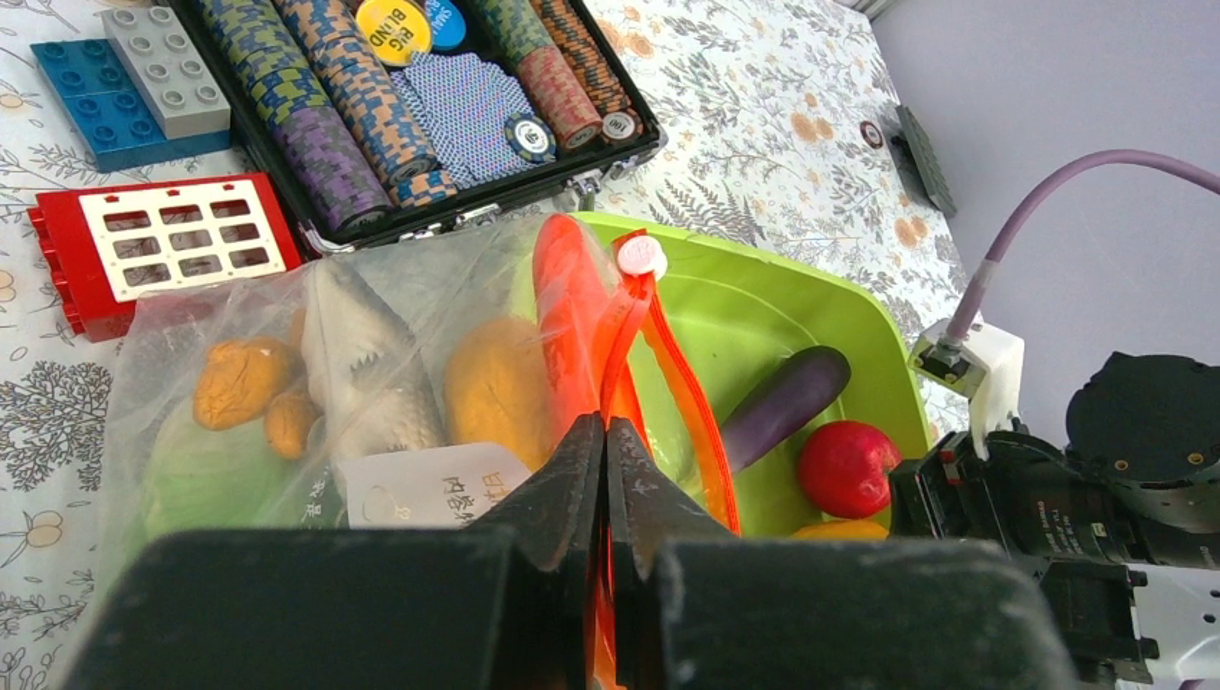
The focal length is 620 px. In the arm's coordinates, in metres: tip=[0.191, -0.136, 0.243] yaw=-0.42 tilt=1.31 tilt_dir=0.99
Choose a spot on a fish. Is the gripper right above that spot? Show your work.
Fish: pixel (370, 384)
Going straight down, the gripper lands at: (383, 527)
Offset right in the image ~ -0.043 m
Offset up in the image ~ 0.026 m
Image right, in the arm's axes = (cos(yaw), sin(yaw)) = (cos(-0.42), sin(-0.42)) = (0.913, -0.408)
Image up, in the arm's axes = (-sin(yaw), cos(yaw)) = (0.408, 0.913)
Move = offset right * image right + offset up * image up = -0.043 * (0.913, -0.408) + 0.026 * (0.408, 0.913) = (-0.029, 0.041) m
New position = tip + move = (0.191, -0.136) + (-0.029, 0.041) = (0.162, -0.095) m
Length of the move = sqrt((-0.029)**2 + 0.041**2) = 0.050 m
Lined up (within 0.02 m)? 0.050 >= 0.02, so no
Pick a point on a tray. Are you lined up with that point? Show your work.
Tray: pixel (756, 308)
Going straight down, the gripper lands at: (383, 527)
Offset right in the image ~ 0.266 m
Offset up in the image ~ 0.191 m
Image right, in the arm's axes = (cos(yaw), sin(yaw)) = (cos(-0.42), sin(-0.42)) = (0.913, -0.408)
Image up, in the arm's axes = (-sin(yaw), cos(yaw)) = (0.408, 0.913)
Move = offset right * image right + offset up * image up = 0.266 * (0.913, -0.408) + 0.191 * (0.408, 0.913) = (0.321, 0.066) m
New position = tip + move = (0.191, -0.136) + (0.321, 0.066) = (0.512, -0.070) m
Length of the move = sqrt(0.321**2 + 0.066**2) = 0.328 m
Lined up (within 0.02 m)? 0.328 >= 0.02, so no
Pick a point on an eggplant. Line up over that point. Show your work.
Eggplant: pixel (802, 387)
Going straight down, the gripper lands at: (383, 527)
Offset right in the image ~ 0.291 m
Offset up in the image ~ 0.121 m
Image right, in the arm's axes = (cos(yaw), sin(yaw)) = (cos(-0.42), sin(-0.42)) = (0.913, -0.408)
Image up, in the arm's axes = (-sin(yaw), cos(yaw)) = (0.408, 0.913)
Move = offset right * image right + offset up * image up = 0.291 * (0.913, -0.408) + 0.121 * (0.408, 0.913) = (0.315, -0.008) m
New position = tip + move = (0.191, -0.136) + (0.315, -0.008) = (0.506, -0.144) m
Length of the move = sqrt(0.315**2 + (-0.008)**2) = 0.315 m
Already lined up (within 0.02 m)? 0.315 >= 0.02, so no
